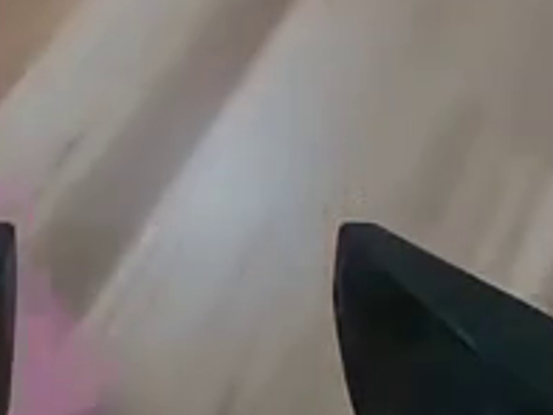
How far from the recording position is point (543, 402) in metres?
0.073

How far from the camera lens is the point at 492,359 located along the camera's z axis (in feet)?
0.259

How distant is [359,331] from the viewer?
0.103m

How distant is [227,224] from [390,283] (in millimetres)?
128

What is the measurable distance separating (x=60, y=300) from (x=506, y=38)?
141 millimetres

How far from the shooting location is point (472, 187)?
245 mm

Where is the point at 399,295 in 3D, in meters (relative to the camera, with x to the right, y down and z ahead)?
(0.011, 0.008, 0.093)

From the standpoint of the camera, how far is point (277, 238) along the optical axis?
8.79 inches

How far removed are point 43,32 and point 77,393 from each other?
86 mm

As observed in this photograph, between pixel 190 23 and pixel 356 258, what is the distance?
0.461 feet

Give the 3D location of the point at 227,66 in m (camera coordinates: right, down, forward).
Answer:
(-0.013, -0.036, 0.231)

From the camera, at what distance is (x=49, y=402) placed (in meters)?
0.196

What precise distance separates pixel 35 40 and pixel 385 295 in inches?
5.77

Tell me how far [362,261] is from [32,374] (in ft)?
0.384

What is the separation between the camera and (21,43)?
0.702 ft

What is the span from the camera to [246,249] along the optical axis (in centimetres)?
22.0

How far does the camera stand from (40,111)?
0.694ft

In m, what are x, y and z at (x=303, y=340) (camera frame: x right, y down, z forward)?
(0.005, 0.030, 0.219)
